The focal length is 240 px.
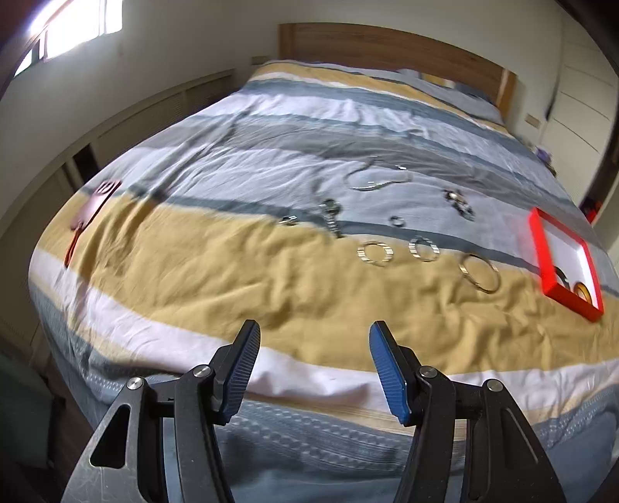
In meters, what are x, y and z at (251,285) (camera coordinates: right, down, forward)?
(-0.067, 0.024, 0.248)

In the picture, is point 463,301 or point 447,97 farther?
point 447,97

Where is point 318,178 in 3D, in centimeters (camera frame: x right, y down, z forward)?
(0.6, -14.2, 38.1)

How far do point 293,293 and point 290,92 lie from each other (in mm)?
1029

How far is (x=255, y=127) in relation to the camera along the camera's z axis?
0.536 meters

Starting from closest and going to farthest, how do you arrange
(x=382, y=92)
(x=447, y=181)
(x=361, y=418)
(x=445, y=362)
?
1. (x=361, y=418)
2. (x=445, y=362)
3. (x=447, y=181)
4. (x=382, y=92)

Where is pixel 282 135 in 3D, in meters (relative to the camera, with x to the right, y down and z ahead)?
(-0.075, -0.300, 0.499)

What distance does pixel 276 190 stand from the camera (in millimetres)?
353

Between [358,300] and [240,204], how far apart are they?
0.711ft

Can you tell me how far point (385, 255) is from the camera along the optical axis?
28.2 cm

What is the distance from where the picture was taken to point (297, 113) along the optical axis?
2.077 ft

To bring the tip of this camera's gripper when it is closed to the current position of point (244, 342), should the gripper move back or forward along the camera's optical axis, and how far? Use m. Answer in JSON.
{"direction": "back", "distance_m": 0.038}

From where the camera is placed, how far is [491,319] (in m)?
0.216

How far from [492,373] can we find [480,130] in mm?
1187

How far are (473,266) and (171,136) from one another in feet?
2.517

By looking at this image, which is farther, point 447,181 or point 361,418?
point 447,181

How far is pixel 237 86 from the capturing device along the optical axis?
1.616 m

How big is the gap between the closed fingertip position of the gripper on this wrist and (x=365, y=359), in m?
0.100

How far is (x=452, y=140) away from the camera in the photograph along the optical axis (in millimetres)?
618

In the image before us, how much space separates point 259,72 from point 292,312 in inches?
61.45

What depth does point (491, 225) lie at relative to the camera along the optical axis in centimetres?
34.0

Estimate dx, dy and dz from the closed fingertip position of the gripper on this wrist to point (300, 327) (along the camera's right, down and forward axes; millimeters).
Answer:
(-13, 27, 93)

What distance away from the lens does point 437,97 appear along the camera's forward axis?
3.528 ft

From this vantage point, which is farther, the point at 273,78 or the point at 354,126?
the point at 273,78

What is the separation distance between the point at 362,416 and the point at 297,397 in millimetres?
58

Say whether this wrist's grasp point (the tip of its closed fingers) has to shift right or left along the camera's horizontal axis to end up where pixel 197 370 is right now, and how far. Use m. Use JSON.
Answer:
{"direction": "left", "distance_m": 0.041}

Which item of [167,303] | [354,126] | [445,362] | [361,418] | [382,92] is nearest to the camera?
[361,418]
